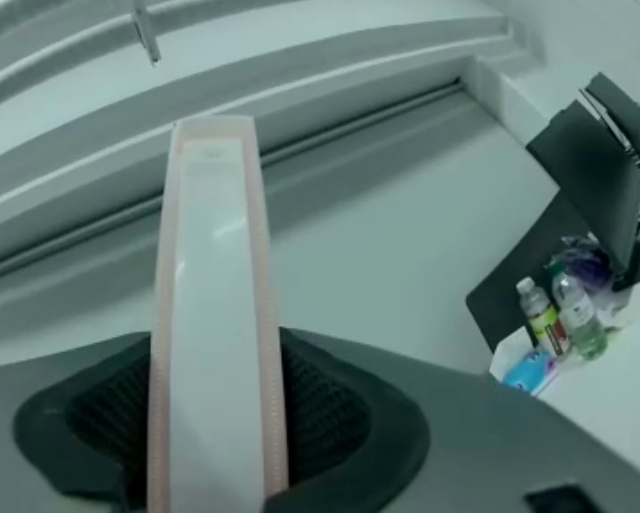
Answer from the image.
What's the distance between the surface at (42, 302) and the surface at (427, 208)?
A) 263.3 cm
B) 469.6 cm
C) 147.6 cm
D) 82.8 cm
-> C)
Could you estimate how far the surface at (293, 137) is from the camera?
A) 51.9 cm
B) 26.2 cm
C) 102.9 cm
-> C)
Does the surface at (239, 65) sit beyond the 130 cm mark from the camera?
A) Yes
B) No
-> B)
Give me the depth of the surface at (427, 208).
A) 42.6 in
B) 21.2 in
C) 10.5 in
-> A)
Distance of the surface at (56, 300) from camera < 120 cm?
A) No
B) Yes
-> B)
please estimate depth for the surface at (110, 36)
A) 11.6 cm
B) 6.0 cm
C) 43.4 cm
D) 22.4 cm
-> C)
